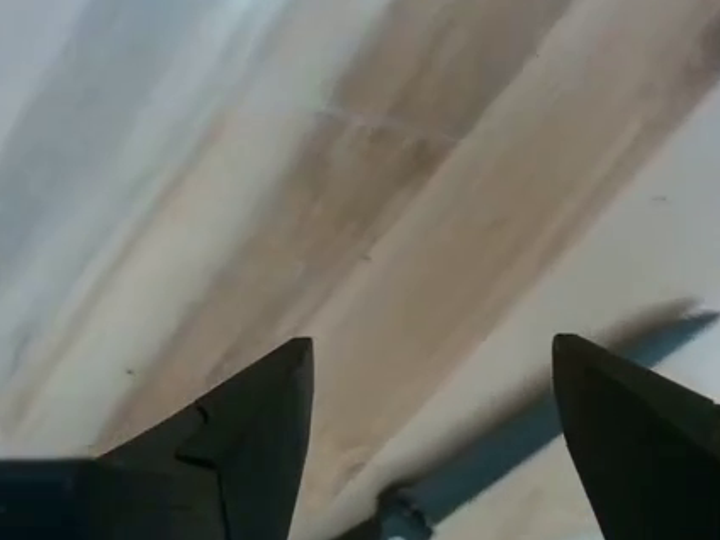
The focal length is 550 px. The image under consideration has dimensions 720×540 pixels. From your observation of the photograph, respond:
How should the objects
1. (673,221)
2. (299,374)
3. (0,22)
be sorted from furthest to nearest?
1. (673,221)
2. (0,22)
3. (299,374)

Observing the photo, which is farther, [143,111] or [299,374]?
[143,111]

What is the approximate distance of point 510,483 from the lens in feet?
0.592

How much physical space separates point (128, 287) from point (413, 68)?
0.095 meters

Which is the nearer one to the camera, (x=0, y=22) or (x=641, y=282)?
(x=0, y=22)

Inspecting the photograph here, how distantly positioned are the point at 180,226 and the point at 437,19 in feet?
0.274

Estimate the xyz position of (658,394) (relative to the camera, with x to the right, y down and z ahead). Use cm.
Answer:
(4.3, 1.8, 7.6)

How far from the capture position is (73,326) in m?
0.156

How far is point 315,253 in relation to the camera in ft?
0.495

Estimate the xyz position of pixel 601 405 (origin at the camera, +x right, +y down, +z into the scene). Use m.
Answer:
(0.038, 0.021, 0.085)

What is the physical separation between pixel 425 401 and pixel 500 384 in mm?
24

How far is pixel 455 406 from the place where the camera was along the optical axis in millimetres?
169

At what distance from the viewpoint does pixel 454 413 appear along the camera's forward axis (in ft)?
0.558

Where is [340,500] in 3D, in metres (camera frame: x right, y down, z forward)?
(-0.006, 0.075, 0.181)

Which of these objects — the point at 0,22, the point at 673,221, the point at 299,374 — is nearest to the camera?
the point at 299,374

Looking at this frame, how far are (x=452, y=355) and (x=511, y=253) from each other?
0.035 m

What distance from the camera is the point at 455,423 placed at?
0.171 m

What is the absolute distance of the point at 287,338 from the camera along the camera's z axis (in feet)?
0.524

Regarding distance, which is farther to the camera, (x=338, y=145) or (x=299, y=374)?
(x=338, y=145)

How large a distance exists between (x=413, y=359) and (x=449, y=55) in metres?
0.085

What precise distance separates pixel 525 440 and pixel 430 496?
0.036 meters

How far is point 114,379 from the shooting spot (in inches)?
6.39

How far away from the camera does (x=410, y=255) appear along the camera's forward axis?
152 millimetres
